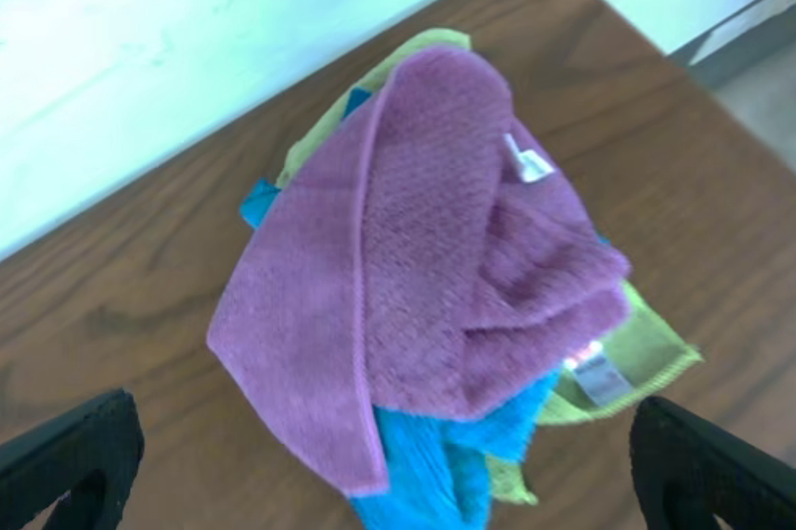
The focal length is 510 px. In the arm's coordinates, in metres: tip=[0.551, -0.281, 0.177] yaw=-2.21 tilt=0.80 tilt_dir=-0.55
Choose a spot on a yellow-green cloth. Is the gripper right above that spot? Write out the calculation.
Yellow-green cloth: at (435, 36)
Going straight down, the gripper lands at: (408, 440)
Error right in the image ≈ 0.020 m
Error up in the image ≈ 0.240 m
Image right, in the arm's axes = (cos(yaw), sin(yaw)) = (cos(-2.21), sin(-2.21)) = (-0.597, -0.803)
Image up, in the arm's axes = (-sin(yaw), cos(yaw)) = (0.803, -0.597)
Move = error right × image right + error up × image up = 0.020 × (-0.597, -0.803) + 0.240 × (0.803, -0.597) = (0.181, -0.159) m
New position = tip + move = (0.551, -0.281) + (0.181, -0.159) = (0.732, -0.440) m
Length of the move = √(0.181² + (-0.159)²) = 0.241 m
Lined up (within 0.02 m)? 0.241 ≥ 0.02, so no
